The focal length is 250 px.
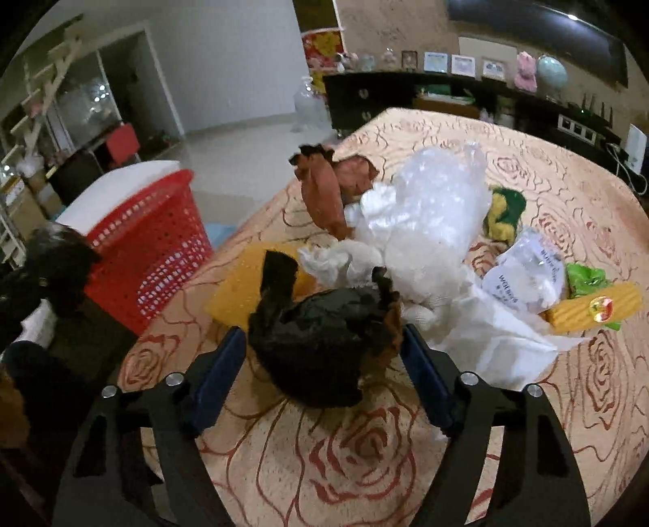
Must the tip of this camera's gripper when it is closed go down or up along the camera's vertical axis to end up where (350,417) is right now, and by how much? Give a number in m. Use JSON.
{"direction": "down", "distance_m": 0.046}

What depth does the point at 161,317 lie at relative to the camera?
18.8cm

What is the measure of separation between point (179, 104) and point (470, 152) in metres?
3.811

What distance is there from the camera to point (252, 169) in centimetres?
138.8

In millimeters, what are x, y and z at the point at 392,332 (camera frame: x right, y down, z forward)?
(25, 24, 86)

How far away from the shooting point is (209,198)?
125.4 centimetres

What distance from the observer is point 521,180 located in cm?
23.8

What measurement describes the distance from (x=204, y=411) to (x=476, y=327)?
0.112m

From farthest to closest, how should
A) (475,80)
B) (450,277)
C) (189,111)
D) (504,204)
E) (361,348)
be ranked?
(189,111) > (475,80) > (504,204) > (450,277) > (361,348)

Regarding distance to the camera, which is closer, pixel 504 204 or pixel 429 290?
pixel 429 290

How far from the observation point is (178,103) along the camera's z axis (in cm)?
248.6

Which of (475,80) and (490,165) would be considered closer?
(490,165)

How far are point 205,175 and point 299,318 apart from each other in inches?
70.59

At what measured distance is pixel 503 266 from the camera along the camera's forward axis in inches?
5.12

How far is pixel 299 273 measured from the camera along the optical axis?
0.175 metres

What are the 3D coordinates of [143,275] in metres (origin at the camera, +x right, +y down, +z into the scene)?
(-0.165, 0.008, 0.188)

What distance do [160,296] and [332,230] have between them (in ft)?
0.590

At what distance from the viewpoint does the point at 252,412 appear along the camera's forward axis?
0.418 ft

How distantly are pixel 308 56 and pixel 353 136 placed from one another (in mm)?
1730

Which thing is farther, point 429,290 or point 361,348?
point 429,290

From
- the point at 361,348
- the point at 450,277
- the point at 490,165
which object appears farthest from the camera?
the point at 490,165

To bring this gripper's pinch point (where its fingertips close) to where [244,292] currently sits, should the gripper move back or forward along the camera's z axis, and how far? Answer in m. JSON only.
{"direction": "forward", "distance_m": 0.039}

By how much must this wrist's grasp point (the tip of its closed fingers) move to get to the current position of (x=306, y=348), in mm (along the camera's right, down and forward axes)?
(-7, -7, -41)

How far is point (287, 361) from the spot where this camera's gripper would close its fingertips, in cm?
3.8

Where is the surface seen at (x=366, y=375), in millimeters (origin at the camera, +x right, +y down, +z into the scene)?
(25, 63, 134)

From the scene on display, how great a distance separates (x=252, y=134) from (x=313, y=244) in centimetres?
221.5

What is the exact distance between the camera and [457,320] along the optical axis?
0.338 feet
